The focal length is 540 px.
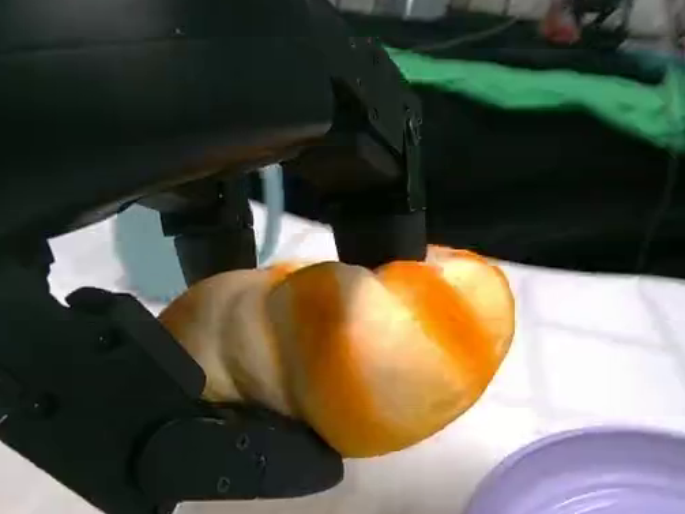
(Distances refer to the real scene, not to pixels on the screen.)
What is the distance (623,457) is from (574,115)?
1.605ft

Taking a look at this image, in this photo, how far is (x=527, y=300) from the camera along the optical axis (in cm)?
37.8

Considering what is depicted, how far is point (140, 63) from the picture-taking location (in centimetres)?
6.2

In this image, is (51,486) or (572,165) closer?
(51,486)

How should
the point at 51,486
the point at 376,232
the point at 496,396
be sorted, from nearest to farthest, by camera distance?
the point at 376,232 < the point at 51,486 < the point at 496,396

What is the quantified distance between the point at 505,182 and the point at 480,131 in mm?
67

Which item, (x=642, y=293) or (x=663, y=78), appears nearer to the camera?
(x=642, y=293)

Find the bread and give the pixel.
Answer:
(349, 345)

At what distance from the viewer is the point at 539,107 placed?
0.615 metres

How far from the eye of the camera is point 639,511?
201mm

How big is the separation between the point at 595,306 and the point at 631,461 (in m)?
0.189

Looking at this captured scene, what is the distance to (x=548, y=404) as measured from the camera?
27.8 centimetres

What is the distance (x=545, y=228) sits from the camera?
64.9cm

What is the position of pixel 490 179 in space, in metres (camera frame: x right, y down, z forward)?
(0.177, -0.093, 0.646)

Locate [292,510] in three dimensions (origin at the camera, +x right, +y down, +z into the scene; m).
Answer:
(-0.019, 0.098, 0.202)

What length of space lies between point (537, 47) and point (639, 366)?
0.735 m

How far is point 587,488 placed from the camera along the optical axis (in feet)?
0.668

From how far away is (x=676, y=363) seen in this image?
32.6 centimetres
